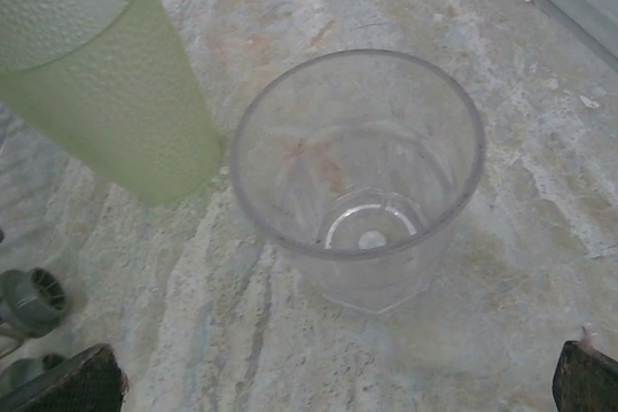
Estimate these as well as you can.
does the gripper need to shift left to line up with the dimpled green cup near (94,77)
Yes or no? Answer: Yes.
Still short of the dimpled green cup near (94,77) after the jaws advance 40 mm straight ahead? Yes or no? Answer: Yes.
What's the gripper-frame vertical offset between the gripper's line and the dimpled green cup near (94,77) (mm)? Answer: up by 43
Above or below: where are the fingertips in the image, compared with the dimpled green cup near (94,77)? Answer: Below.
